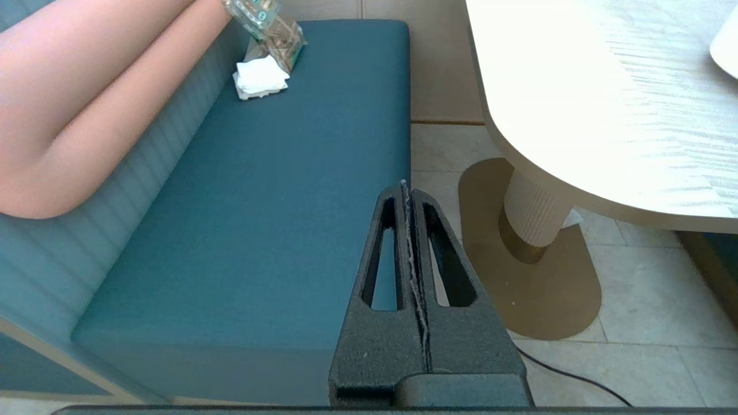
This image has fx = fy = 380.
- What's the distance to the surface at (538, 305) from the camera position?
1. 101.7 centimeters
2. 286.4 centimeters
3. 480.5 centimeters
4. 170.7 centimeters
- 1
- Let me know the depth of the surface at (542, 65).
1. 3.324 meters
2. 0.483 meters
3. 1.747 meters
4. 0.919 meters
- 2
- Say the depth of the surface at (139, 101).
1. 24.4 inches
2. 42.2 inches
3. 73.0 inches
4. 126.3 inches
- 1
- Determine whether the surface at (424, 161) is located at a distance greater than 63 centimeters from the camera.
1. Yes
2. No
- 1
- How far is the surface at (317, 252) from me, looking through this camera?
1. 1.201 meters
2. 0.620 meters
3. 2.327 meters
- 2
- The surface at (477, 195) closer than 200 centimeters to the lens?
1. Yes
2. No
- 1
